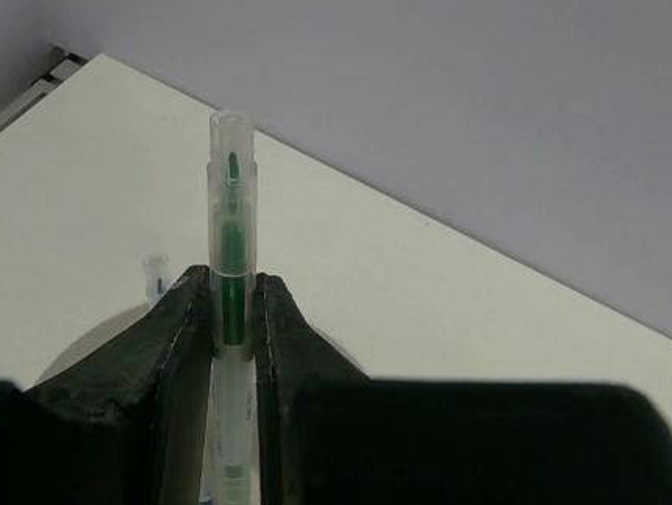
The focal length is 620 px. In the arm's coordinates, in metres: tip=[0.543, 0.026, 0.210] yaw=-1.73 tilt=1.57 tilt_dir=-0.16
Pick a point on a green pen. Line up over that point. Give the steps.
Green pen: at (228, 354)
Going straight down, the gripper lands at: (196, 500)
Error right in the picture ≈ -0.001 m
Error up in the picture ≈ -0.020 m (measured in the arm's xy plane; from this camera angle, the point appears above the landing spot)
Picture right, in the arm's axes = (cos(yaw), sin(yaw)) = (cos(-1.73), sin(-1.73)) = (-0.159, -0.987)
Picture up, in the arm's axes = (-sin(yaw), cos(yaw)) = (0.987, -0.159)
Move = error right × picture right + error up × picture up = -0.001 × (-0.159, -0.987) + (-0.020) × (0.987, -0.159) = (-0.020, 0.004) m
Goal = tip + move = (0.543, 0.026) + (-0.020, 0.004) = (0.523, 0.030) m
Distance to move = √((-0.020)² + 0.004²) = 0.02040 m
Lined up before the move (within 0.02 m)? 0.02040 ≥ 0.02, so no
